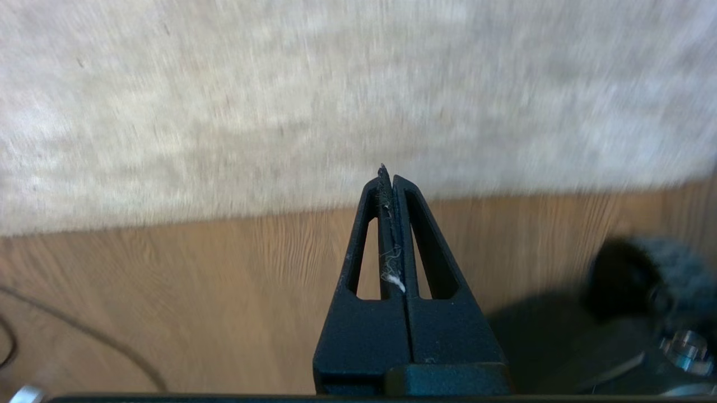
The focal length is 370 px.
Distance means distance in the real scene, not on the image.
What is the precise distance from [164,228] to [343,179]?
0.887 feet

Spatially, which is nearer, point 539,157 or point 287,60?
point 287,60

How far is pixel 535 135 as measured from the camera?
1.406 ft

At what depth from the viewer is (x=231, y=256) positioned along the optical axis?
536 millimetres

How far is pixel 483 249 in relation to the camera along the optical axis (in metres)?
0.52

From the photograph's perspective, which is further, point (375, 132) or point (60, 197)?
point (60, 197)

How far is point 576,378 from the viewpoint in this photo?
33.3cm

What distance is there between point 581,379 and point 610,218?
257 millimetres

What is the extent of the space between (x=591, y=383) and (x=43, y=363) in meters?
0.87

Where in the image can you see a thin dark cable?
[87, 331]

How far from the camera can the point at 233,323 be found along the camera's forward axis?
23.49 inches

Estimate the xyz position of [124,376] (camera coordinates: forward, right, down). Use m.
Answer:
(0.672, -0.440, 0.314)

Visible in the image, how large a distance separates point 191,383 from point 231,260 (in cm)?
30.6

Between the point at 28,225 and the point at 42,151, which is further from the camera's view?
the point at 28,225

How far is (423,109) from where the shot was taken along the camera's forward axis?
42.0cm

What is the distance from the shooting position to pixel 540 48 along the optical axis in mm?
387

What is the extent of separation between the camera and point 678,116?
1.327 ft

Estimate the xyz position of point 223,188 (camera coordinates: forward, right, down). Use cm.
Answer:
(47.6, -18.0, -2.6)

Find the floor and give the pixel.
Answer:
(195, 279)
